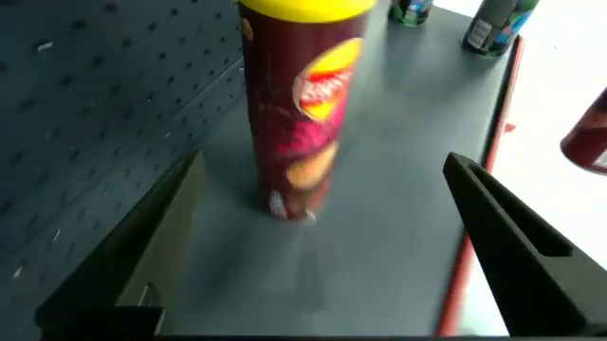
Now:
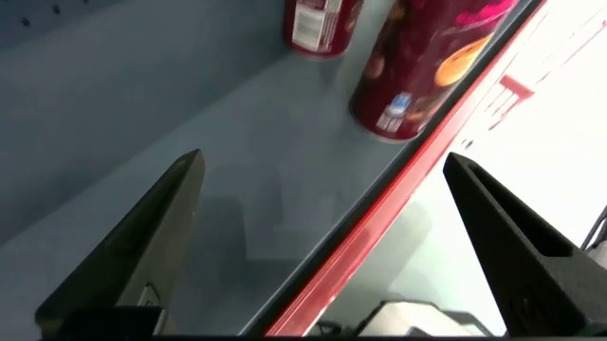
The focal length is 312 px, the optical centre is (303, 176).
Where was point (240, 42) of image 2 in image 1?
hidden
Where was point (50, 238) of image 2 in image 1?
out of view
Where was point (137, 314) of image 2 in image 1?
on the gripper
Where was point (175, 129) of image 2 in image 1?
[256, 305]
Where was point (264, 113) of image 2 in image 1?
[327, 265]
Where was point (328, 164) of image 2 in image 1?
[400, 305]
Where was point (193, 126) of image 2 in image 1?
[271, 297]
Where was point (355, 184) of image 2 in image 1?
[430, 320]
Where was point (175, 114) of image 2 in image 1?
[251, 288]
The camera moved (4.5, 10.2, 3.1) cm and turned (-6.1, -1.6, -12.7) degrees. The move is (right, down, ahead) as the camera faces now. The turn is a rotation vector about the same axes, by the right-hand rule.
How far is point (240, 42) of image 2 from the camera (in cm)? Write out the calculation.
In image 1: hidden, so can't triangulate
Depth by eye: about 28.2 cm
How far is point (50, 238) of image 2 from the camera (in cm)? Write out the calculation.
In image 1: out of view, so can't triangulate
Depth by eye: about 18.4 cm
